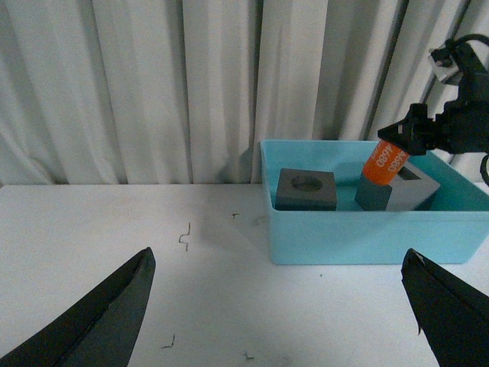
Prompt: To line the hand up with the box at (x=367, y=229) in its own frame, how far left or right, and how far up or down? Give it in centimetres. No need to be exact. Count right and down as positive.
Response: 15, 18

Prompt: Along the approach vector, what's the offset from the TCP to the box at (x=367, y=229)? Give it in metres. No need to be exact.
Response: 0.24

